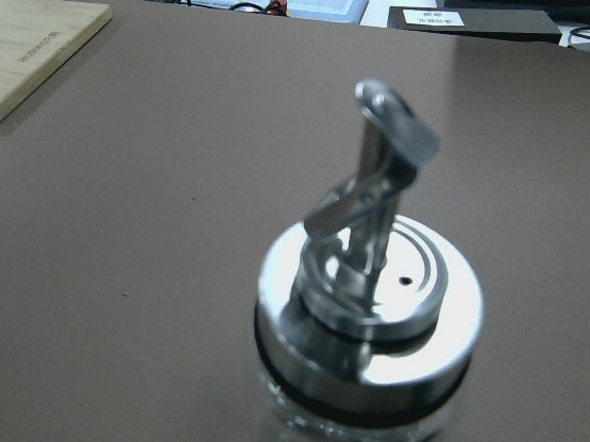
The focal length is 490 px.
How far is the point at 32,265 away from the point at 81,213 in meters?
0.053

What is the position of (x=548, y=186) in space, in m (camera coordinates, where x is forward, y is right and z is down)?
(0.394, 0.200, -0.027)

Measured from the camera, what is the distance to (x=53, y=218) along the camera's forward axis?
353 mm

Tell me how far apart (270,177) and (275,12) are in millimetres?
433

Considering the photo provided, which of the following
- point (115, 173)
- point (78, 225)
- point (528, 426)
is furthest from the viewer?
point (115, 173)

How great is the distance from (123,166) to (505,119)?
344 millimetres

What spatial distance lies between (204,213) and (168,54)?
0.845 feet

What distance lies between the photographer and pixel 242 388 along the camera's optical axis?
267mm

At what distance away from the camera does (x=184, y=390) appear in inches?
10.41

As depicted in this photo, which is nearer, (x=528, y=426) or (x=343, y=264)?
(x=343, y=264)

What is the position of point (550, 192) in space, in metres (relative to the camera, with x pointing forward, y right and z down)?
(0.389, 0.199, -0.022)

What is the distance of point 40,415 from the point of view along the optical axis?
252 mm

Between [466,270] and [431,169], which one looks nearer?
[466,270]

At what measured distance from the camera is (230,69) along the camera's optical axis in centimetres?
51.4

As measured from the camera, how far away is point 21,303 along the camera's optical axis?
11.81 inches

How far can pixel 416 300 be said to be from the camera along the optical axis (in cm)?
10.1

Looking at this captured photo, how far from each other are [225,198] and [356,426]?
0.928ft

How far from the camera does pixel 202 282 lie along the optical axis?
1.039ft

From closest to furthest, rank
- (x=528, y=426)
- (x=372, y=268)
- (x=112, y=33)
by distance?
(x=372, y=268) → (x=528, y=426) → (x=112, y=33)

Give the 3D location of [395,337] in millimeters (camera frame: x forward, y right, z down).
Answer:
(100, 20, 23)

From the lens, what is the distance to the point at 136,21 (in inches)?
23.26

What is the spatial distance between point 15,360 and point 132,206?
0.132m

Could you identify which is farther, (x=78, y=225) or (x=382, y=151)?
(x=78, y=225)
